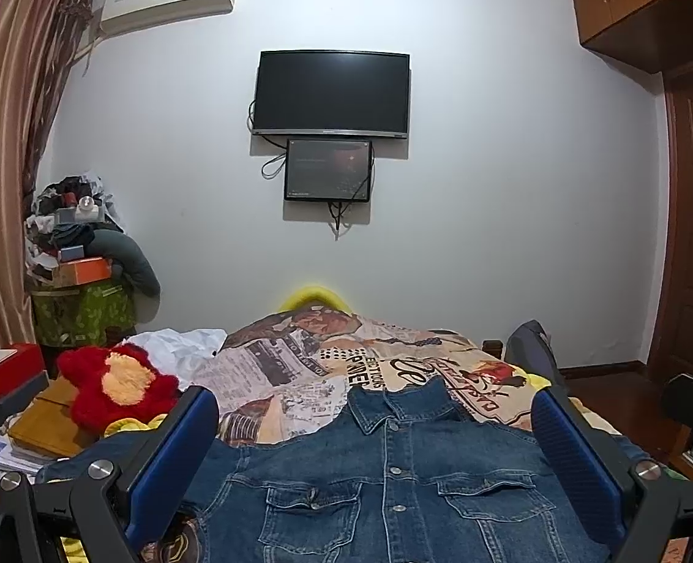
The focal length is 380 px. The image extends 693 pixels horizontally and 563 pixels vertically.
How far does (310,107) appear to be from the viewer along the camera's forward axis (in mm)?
1670

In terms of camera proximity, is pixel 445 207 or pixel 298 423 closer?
pixel 298 423

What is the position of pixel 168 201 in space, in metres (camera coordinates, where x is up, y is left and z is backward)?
(0.418, 0.952, -1.810)

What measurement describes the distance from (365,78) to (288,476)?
1.722 metres

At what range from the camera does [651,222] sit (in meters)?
1.807

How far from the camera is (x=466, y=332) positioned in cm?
192.4

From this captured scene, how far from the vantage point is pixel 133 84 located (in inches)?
66.60

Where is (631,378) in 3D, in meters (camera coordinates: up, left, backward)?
(-0.640, -1.836, -1.870)

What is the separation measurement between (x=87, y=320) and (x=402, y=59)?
194.7 centimetres

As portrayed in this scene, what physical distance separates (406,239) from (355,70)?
0.888m

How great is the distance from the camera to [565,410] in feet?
0.286

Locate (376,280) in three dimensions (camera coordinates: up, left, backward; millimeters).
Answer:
(3, -148, -1881)

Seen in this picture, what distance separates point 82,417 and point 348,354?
659 millimetres

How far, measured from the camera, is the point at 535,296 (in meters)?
1.890

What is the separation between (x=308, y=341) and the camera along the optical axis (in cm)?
101.6

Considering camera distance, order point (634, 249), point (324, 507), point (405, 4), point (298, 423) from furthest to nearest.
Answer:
point (634, 249) → point (405, 4) → point (298, 423) → point (324, 507)

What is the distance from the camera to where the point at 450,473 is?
1.543 ft

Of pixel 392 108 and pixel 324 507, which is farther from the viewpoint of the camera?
pixel 392 108

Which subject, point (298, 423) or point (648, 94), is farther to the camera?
point (648, 94)

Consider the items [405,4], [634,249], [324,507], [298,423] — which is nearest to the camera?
[324,507]

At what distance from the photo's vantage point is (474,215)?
1.816m

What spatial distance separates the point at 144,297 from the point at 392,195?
4.766ft

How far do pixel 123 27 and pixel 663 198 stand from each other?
3.574 meters
